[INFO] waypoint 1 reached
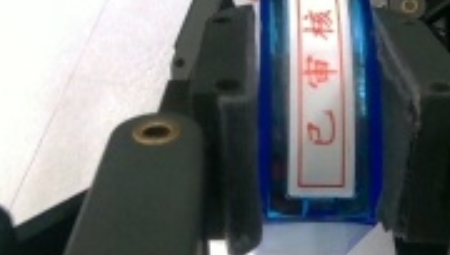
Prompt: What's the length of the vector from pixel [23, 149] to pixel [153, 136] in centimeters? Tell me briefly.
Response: Roughly 25.0 cm in a straight line.

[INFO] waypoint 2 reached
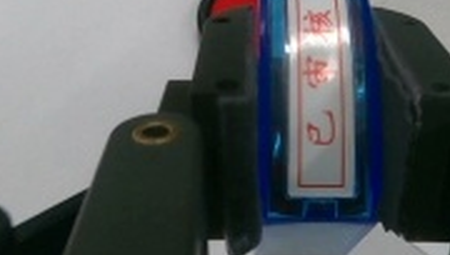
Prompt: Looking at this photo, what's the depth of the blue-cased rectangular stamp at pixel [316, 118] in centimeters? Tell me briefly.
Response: The camera is 9.8 cm from the blue-cased rectangular stamp at pixel [316, 118].

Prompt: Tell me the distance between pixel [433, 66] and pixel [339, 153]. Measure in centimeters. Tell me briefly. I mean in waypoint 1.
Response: I'd say 2.2 cm.

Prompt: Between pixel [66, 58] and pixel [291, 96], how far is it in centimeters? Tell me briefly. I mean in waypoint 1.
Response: ~29.3 cm

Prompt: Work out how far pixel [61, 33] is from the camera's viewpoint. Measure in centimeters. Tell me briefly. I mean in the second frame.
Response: Looks like 27.2 cm.

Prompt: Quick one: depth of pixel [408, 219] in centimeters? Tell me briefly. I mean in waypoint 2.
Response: Approximately 9.2 cm.

